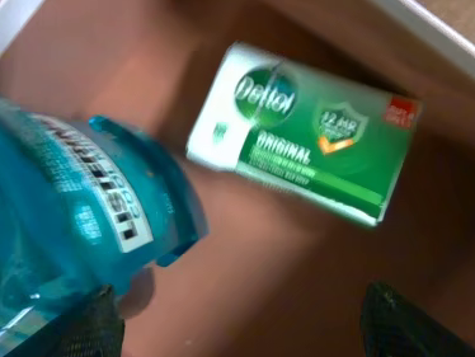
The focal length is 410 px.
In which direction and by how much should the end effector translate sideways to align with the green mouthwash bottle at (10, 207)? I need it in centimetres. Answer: Left: 5.0 centimetres.
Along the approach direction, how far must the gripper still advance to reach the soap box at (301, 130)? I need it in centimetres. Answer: 9.6 centimetres.
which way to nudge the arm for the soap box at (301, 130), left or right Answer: Right.
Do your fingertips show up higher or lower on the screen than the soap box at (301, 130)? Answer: Lower.
